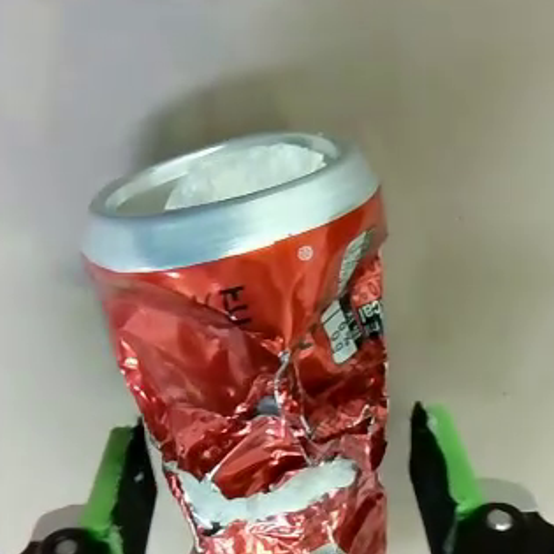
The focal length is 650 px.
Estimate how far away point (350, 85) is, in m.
0.119
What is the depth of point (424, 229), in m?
0.137
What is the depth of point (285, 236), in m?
0.097
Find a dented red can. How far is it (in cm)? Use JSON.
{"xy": [248, 391], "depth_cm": 10.9}
